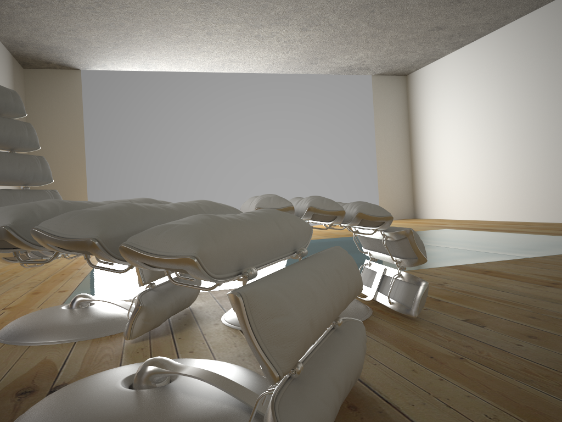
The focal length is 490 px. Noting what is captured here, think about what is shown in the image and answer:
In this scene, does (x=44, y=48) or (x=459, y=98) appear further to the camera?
(x=459, y=98)

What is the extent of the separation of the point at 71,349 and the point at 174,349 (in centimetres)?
33

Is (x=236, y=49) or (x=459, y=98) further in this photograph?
(x=459, y=98)

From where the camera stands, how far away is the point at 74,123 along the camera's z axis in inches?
271

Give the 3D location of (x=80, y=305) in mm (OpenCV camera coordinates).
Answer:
(-736, 401, 1786)

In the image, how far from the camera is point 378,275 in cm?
184

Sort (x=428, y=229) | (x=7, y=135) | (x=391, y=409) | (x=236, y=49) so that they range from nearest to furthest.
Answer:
(x=391, y=409) < (x=7, y=135) < (x=428, y=229) < (x=236, y=49)

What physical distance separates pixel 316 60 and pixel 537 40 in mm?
2882

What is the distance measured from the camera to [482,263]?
2742 millimetres

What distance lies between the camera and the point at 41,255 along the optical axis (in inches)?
63.0

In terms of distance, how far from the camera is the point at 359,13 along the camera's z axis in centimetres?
541

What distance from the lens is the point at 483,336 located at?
137 cm

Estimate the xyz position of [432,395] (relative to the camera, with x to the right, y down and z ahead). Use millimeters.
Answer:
(309, 404, 990)

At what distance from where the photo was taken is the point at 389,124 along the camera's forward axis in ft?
27.1

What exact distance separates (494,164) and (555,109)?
3.80ft

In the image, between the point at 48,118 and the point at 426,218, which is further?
the point at 426,218

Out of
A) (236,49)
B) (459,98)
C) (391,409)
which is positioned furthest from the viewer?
(459,98)

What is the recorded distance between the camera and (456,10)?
5467mm

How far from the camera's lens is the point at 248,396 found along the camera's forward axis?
915mm

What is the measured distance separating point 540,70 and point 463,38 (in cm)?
125

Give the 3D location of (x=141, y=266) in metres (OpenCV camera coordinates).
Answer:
(-0.20, 0.10, 0.69)

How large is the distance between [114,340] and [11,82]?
5608mm

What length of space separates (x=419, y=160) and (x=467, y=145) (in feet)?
4.15
